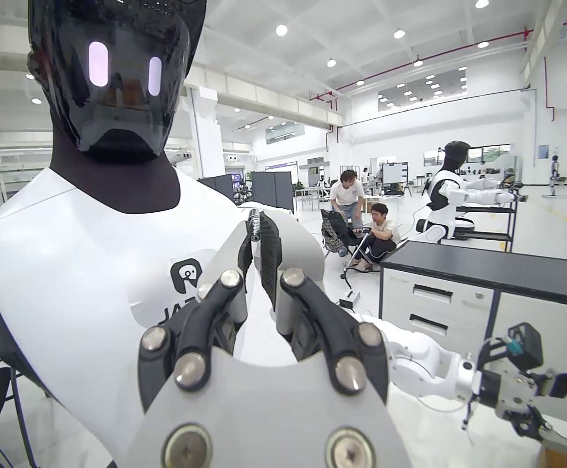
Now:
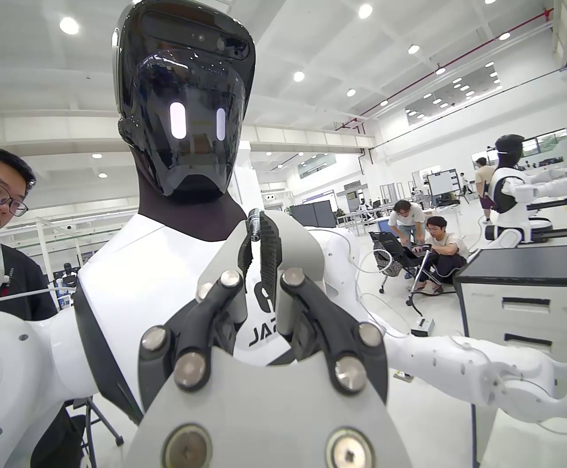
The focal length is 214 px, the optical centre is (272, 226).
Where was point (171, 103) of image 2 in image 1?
[91, 42]
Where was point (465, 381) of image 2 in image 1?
hidden
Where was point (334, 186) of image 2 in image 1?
[298, 158]
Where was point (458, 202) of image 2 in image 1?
[402, 193]
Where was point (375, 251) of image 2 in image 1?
[323, 227]
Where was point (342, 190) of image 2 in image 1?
[305, 164]
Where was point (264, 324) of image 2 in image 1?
[179, 304]
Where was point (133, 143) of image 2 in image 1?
[44, 83]
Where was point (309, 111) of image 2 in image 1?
[285, 72]
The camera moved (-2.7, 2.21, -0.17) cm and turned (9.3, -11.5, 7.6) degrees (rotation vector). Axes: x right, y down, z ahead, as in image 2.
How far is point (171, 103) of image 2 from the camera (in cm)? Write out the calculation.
Match in image 1: (91, 42)
Lens distortion: too large to triangulate
Estimated depth ≈ 22.6 cm
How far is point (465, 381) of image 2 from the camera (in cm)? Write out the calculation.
Match in image 1: hidden, so can't triangulate
Estimated depth ≈ 32.0 cm
